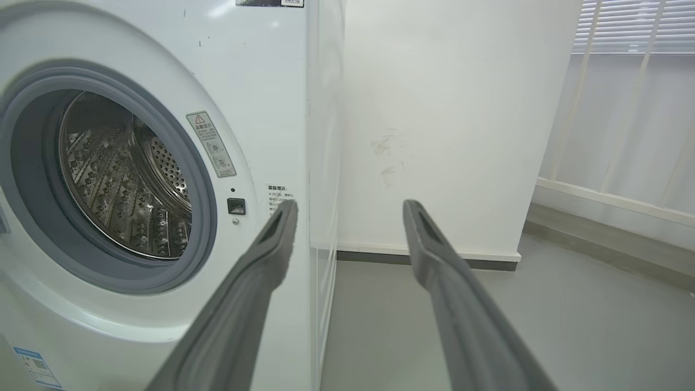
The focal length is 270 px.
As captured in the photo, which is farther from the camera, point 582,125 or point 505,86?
point 582,125

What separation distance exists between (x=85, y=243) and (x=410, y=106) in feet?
2.816

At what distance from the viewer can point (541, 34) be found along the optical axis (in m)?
0.751

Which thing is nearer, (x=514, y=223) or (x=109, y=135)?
(x=109, y=135)

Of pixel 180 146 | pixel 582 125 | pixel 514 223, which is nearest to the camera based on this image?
pixel 180 146

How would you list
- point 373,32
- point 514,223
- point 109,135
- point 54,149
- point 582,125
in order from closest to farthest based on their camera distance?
point 54,149 < point 109,135 < point 373,32 < point 514,223 < point 582,125

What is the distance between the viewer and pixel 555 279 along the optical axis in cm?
98.2

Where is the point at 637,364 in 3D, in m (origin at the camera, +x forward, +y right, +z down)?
(0.650, 0.768, 0.455)

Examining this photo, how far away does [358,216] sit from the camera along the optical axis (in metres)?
1.004

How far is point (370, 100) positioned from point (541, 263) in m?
0.953

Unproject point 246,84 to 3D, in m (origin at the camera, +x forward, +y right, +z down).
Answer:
(0.280, -0.105, -0.113)

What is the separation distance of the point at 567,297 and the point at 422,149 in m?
0.715

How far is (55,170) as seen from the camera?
1.434ft

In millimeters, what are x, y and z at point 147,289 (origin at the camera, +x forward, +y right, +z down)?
(414, -313, 153)

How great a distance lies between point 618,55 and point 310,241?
1.596m

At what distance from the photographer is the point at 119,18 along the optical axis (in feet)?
0.877

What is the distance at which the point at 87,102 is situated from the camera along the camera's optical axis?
503 mm

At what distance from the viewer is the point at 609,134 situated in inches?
47.23

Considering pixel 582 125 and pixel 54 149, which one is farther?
pixel 582 125

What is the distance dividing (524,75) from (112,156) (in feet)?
3.804

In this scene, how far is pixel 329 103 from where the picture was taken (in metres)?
0.462

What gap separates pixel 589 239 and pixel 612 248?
0.289ft

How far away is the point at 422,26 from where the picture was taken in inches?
30.45
